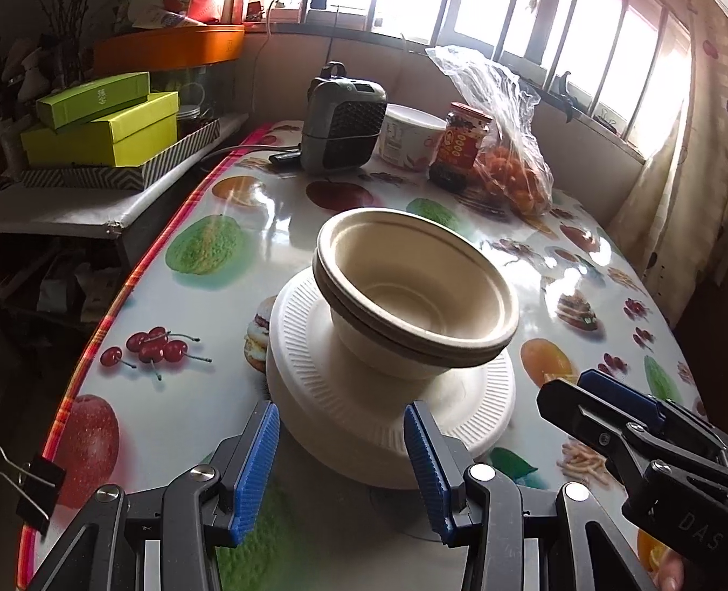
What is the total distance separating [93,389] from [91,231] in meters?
0.235

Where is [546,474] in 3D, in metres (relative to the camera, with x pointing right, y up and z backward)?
(0.137, -0.126, -0.190)

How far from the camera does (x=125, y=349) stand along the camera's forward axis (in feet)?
0.620

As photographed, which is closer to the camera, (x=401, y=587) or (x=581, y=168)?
(x=401, y=587)

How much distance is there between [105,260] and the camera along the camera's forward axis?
0.501 m

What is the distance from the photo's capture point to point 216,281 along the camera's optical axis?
254 mm

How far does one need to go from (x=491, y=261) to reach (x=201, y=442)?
0.227m

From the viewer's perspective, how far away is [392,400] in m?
0.191

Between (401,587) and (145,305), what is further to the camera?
(145,305)

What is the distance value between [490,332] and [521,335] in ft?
0.423

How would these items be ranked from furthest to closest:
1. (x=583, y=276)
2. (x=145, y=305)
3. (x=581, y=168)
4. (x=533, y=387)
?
1. (x=581, y=168)
2. (x=583, y=276)
3. (x=533, y=387)
4. (x=145, y=305)

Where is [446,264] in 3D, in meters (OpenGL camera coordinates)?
(0.062, 0.024, -0.243)

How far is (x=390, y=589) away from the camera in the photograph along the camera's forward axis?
0.124m

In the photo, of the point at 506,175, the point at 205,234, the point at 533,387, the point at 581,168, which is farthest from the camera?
the point at 581,168

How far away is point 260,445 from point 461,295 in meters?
0.183

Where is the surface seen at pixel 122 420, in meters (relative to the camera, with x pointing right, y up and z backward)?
(-0.150, -0.076, -0.155)

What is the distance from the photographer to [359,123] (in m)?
0.385

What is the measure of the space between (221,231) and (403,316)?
19.7cm

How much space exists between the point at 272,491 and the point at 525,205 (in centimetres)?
53.0

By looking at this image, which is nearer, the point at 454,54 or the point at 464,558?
the point at 464,558

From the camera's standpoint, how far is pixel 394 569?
0.133m

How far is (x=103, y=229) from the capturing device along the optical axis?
0.287 m

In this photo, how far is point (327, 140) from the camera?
0.374m
